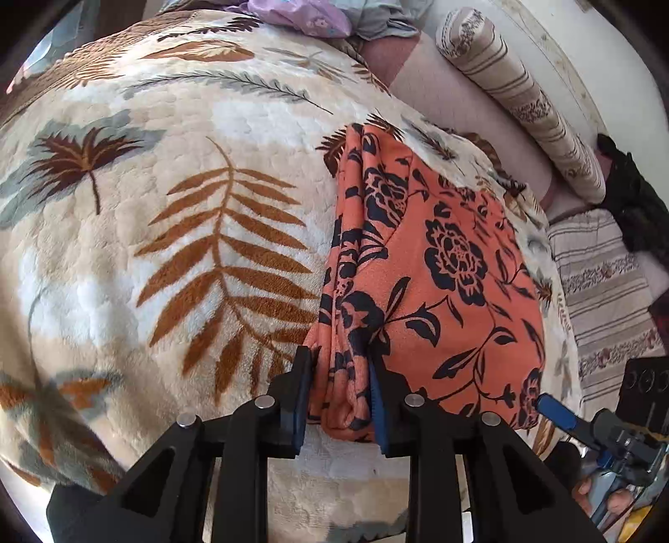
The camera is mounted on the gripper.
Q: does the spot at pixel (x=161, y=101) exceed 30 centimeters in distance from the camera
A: no
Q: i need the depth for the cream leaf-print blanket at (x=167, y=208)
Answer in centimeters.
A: 12.0
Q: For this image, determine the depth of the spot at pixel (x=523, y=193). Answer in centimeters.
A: 54.8
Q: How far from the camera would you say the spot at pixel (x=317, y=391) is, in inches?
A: 4.4
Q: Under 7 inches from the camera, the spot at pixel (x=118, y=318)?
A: yes
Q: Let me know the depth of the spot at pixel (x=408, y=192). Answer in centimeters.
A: 17.8
